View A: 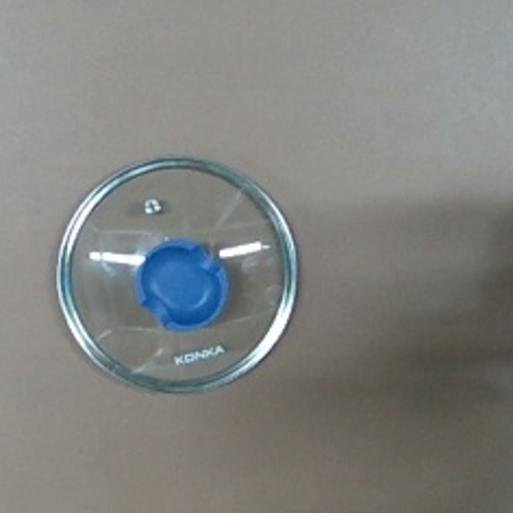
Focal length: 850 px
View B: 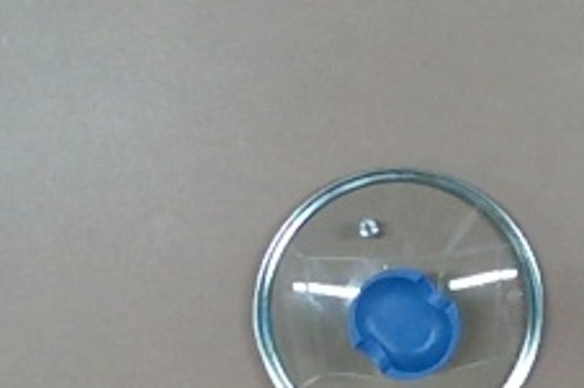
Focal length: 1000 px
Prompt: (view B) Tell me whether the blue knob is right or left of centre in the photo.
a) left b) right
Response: b

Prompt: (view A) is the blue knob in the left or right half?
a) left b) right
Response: a

